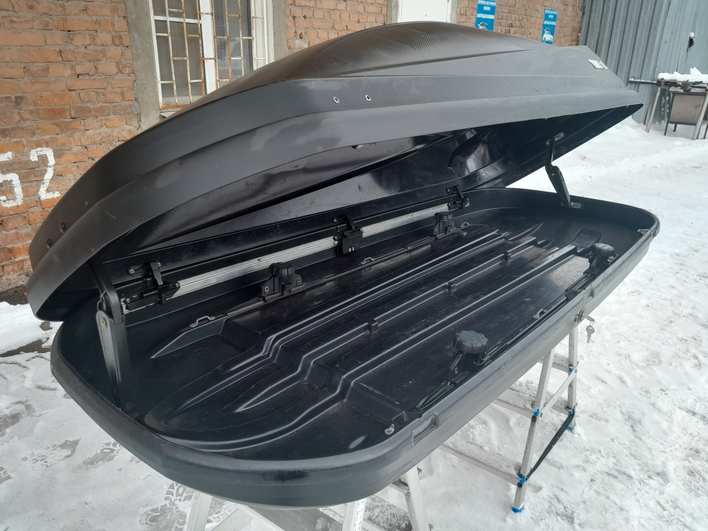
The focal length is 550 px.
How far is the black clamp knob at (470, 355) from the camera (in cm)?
110.0
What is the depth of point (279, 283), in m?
1.448
